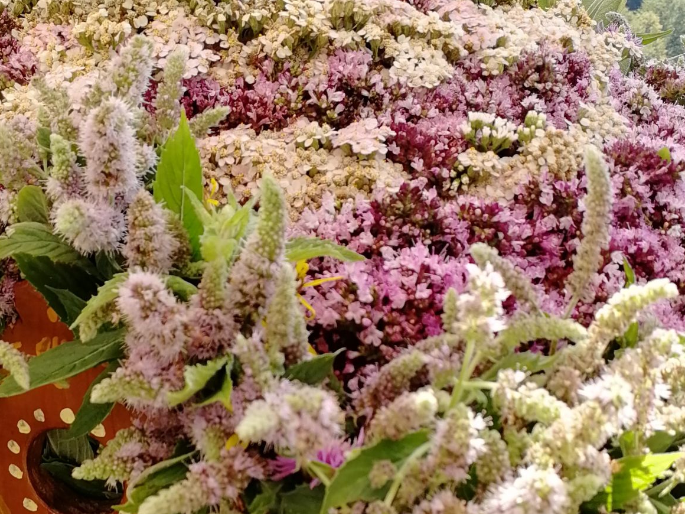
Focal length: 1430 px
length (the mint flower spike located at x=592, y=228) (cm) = 6.8
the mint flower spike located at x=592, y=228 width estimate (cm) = 1.3
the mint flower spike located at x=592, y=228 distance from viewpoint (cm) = 63.0
